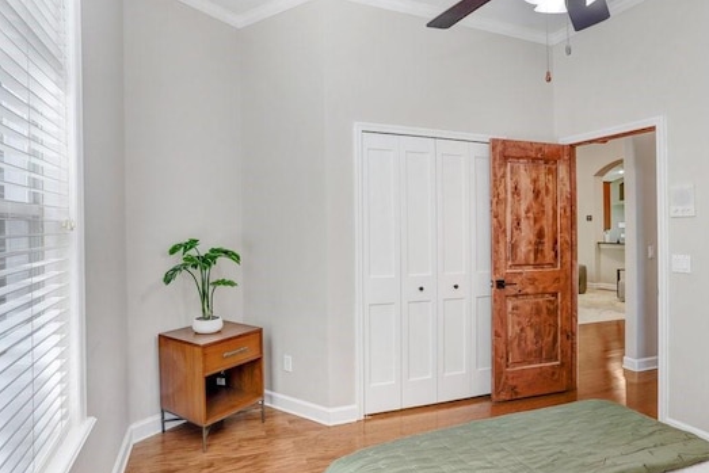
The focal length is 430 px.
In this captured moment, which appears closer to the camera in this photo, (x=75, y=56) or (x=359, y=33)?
(x=75, y=56)

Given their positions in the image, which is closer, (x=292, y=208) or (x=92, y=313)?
(x=92, y=313)

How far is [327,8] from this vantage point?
117 inches

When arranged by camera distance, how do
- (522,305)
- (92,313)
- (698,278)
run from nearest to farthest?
(92,313) → (698,278) → (522,305)

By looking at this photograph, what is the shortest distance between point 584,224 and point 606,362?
18.5 feet

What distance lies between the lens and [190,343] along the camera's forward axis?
8.79 ft

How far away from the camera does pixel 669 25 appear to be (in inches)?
110

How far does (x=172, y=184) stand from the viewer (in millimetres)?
3022

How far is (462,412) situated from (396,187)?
176cm

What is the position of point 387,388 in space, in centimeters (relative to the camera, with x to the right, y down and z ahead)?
(24, 112, 320)

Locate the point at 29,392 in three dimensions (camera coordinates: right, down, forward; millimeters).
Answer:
(-954, 456, 1285)

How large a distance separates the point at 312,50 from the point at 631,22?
7.61 ft

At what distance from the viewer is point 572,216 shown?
12.0ft

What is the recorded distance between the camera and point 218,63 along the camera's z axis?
3293mm

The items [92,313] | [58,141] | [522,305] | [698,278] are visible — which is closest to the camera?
[58,141]

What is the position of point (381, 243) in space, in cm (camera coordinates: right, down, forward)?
(20, 5, 316)

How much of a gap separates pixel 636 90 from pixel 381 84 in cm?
183

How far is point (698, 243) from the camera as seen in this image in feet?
8.72

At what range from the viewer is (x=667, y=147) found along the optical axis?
9.23 ft

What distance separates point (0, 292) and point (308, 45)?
2512mm

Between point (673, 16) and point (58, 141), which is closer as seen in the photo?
point (58, 141)

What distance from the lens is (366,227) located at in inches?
122

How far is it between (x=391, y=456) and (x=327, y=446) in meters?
1.41
